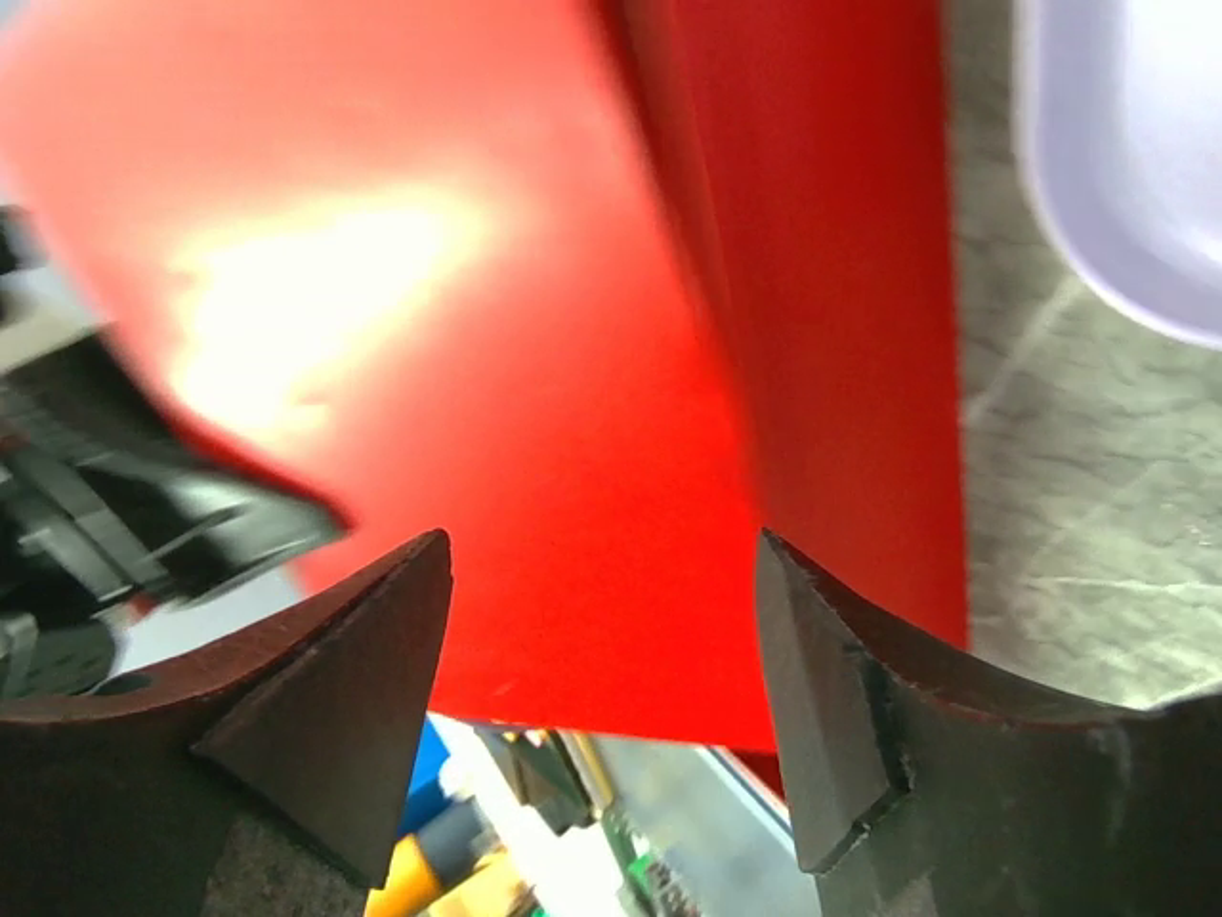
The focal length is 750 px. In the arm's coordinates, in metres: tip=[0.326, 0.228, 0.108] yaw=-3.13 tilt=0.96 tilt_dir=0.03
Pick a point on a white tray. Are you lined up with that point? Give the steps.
White tray: at (1117, 77)
Where the gripper would land, going straight down: (722, 475)
Gap right in the image ≈ 0.013 m
Gap up in the image ≈ 0.072 m
Image right, in the arm's axes = (cos(yaw), sin(yaw)) = (cos(-3.13), sin(-3.13)) = (-1.000, -0.012)
Image up, in the arm's axes = (-sin(yaw), cos(yaw)) = (0.012, -1.000)
Move = gap right × image right + gap up × image up = 0.013 × (-1.000, -0.012) + 0.072 × (0.012, -1.000) = (-0.012, -0.072) m
Target = tip + move = (0.326, 0.228) + (-0.012, -0.072) = (0.314, 0.156) m
Length of the move = √((-0.012)² + (-0.072)²) = 0.073 m
Lined up (within 0.02 m)? 0.073 ≥ 0.02, so no
